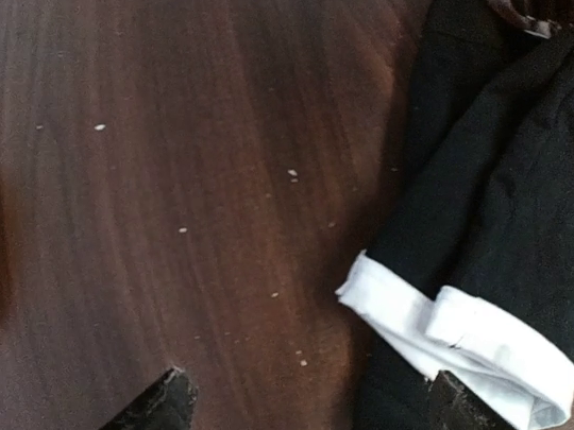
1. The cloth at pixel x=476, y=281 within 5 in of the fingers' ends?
Yep
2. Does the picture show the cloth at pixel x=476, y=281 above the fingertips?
Yep
